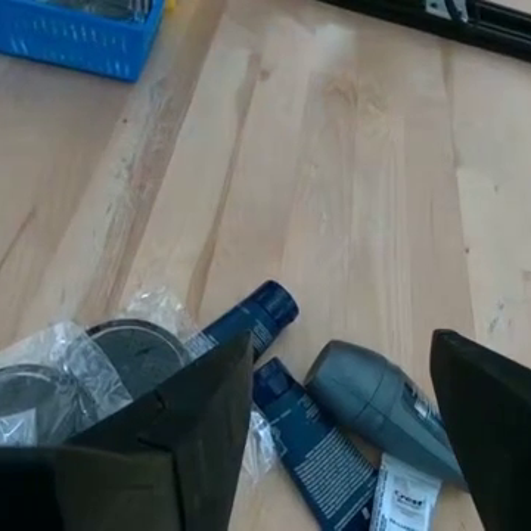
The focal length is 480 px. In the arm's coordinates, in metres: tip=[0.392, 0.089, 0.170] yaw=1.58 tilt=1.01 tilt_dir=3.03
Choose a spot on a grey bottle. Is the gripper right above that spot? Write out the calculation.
Grey bottle: pixel (375, 400)
Going straight down, the gripper lands at: (250, 498)
Error right in the image ≈ 0.056 m
Error up in the image ≈ 0.041 m
Image right, in the arm's axes = (cos(yaw), sin(yaw)) = (cos(1.58), sin(1.58)) = (-0.009, 1.000)
Image up, in the arm's axes = (-sin(yaw), cos(yaw)) = (-1.000, -0.009)
Move = error right × image right + error up × image up = 0.056 × (-0.009, 1.000) + 0.041 × (-1.000, -0.009) = (-0.042, 0.056) m
Goal = tip + move = (0.392, 0.089) + (-0.042, 0.056) = (0.350, 0.145) m
Length of the move = √((-0.042)² + 0.056²) = 0.070 m
Lined up (within 0.02 m)? 0.070 ≥ 0.02, so no
